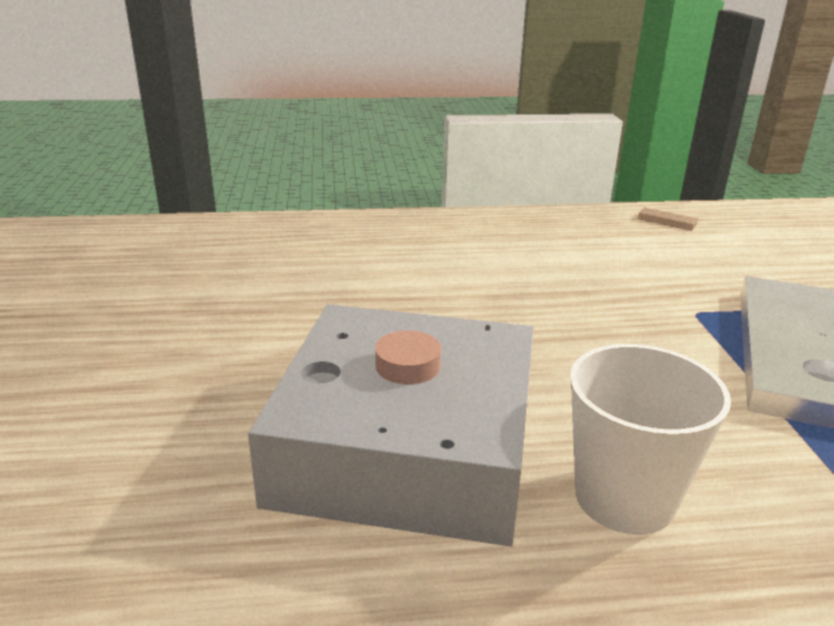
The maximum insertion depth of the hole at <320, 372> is 9 mm.
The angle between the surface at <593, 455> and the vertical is 9°.
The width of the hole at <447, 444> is 8 mm.
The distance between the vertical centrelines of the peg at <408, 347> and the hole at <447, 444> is 79 mm.
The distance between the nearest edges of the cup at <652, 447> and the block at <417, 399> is 26 mm.
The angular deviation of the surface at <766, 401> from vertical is 0°.
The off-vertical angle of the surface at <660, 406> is 9°.
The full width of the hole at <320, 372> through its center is 25 mm.
